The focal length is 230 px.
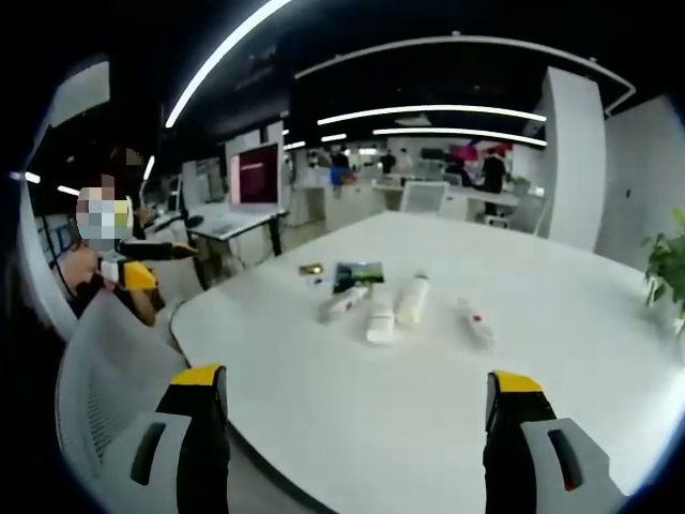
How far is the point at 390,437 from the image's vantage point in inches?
7.84

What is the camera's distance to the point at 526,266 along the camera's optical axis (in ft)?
1.861

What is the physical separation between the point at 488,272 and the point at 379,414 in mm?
488

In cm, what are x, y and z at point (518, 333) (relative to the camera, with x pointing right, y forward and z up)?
(29.4, 32.4, -12.0)

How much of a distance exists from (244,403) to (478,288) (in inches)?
20.22

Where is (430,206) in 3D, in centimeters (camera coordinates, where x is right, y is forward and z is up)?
(67.3, 193.7, 55.8)

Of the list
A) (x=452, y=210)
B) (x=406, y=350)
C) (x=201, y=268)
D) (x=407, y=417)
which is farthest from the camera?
(x=452, y=210)

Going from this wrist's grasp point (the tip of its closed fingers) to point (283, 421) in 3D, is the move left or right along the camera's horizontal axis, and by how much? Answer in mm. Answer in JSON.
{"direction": "left", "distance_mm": 100}

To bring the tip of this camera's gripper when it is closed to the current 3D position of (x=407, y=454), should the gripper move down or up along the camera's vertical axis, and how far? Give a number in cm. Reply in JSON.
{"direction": "down", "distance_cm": 14.4}

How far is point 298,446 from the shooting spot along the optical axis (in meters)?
0.189

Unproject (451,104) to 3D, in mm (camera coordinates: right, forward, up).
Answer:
(1934, 3467, 3345)

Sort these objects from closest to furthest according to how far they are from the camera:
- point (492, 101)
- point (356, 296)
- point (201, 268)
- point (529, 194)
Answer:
1. point (356, 296)
2. point (201, 268)
3. point (529, 194)
4. point (492, 101)

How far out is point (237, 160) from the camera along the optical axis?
755 millimetres

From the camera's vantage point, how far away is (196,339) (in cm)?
34.0

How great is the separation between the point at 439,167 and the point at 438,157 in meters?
0.214

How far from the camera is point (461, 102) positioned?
3.370m

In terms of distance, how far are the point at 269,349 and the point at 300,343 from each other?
2.11 inches

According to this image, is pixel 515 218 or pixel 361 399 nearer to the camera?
pixel 361 399

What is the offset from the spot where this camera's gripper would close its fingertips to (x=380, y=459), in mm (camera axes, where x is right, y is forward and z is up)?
(14, 46, -147)

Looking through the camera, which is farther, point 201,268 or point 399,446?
point 201,268

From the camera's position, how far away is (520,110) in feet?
9.712

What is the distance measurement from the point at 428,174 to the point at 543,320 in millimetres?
4416

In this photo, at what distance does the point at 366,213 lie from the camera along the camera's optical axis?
2.919m

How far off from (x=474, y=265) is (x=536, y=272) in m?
0.216

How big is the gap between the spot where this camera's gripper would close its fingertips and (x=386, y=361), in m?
0.203

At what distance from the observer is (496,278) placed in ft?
1.678
